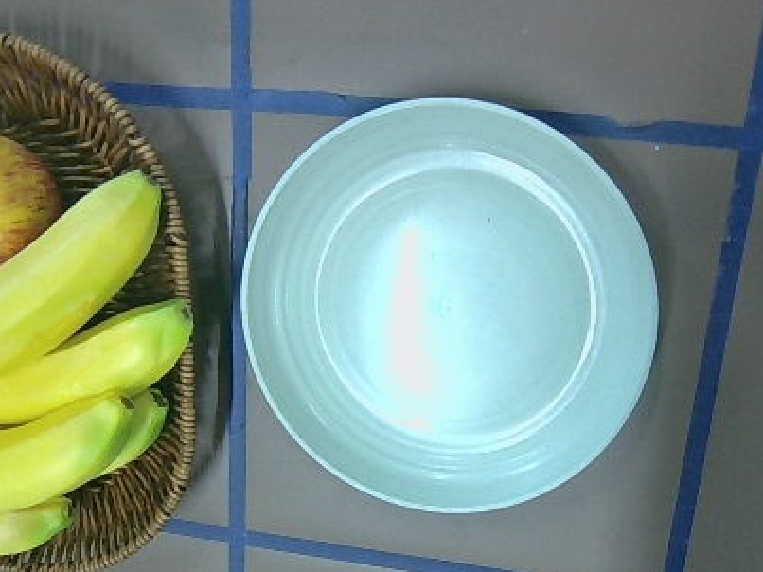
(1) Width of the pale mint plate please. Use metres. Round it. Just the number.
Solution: 0.20
